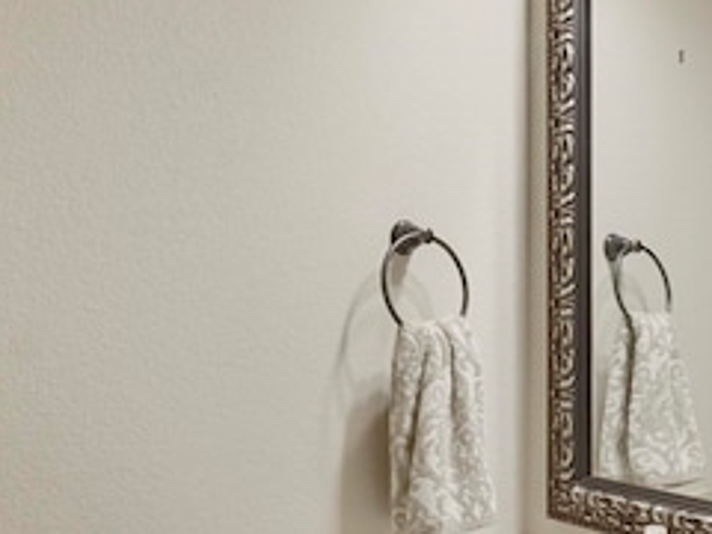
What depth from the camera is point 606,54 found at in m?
1.51

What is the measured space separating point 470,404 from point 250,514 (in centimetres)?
36

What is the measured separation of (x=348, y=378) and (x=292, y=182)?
12.2 inches

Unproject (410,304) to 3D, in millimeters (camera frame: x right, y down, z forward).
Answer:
(90, 61, 1480)

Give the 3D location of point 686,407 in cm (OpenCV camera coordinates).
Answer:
(50, 21, 137)

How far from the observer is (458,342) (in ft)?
4.57

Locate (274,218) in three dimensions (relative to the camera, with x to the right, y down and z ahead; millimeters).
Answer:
(-118, -70, 1345)

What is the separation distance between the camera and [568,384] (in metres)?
1.52

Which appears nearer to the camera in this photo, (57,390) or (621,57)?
(57,390)

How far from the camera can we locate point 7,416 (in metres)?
1.14

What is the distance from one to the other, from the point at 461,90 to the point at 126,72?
574mm

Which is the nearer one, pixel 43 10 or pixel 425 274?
pixel 43 10

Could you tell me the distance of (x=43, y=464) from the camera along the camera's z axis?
1.16 metres

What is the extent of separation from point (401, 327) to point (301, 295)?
0.16m

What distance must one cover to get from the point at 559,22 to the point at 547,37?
0.11 feet

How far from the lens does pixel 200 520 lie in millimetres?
1272

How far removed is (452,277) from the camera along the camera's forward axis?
1521mm

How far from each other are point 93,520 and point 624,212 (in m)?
0.92

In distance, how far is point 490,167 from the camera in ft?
5.17

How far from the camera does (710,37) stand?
138 cm
